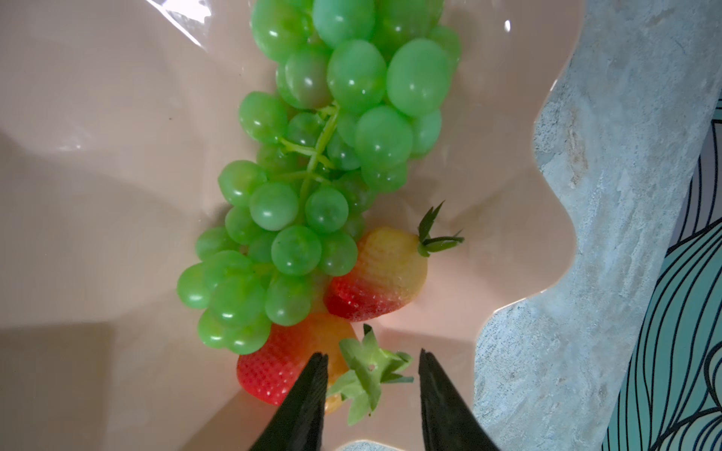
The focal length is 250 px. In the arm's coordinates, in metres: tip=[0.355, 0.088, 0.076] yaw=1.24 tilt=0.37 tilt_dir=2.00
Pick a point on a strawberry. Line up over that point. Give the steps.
Strawberry: at (270, 371)
Spot straight below the gripper: (357, 335)
Offset right in the picture ≈ -0.037 m
Offset up in the picture ≈ -0.012 m
Picture right, in the arm's axes = (cos(yaw), sin(yaw)) = (cos(1.24), sin(1.24)) = (0.325, 0.946)
Picture up, in the arm's axes = (-sin(yaw), cos(yaw)) = (-0.946, 0.325)
Move = offset right × picture right + offset up × picture up = -0.037 × (0.325, 0.946) + (-0.012) × (-0.946, 0.325) = (-0.001, -0.039) m
Target = tip + move = (0.355, 0.088) + (-0.001, -0.039) = (0.354, 0.049) m
Length of the move = √((-0.001)² + (-0.039)²) = 0.039 m
Lined up before the move (within 0.02 m)? 0.039 ≥ 0.02, so no
